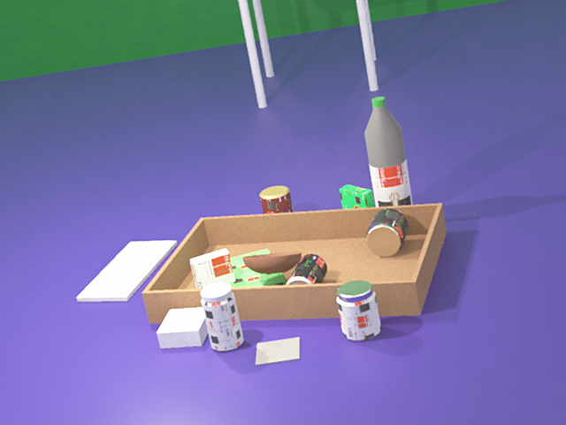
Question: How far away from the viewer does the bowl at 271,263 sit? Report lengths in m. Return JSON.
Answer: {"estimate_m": 2.47}

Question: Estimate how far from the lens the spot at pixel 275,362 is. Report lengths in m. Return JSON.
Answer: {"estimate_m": 2.26}

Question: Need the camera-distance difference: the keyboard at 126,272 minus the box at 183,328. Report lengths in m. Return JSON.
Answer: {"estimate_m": 0.38}

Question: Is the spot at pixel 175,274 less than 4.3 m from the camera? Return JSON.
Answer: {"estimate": true}

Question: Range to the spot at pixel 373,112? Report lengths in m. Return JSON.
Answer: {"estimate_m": 2.70}

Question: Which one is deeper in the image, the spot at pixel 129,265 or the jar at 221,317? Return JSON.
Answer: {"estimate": "spot at pixel 129,265"}

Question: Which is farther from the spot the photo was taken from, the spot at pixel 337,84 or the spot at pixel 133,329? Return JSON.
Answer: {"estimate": "spot at pixel 337,84"}

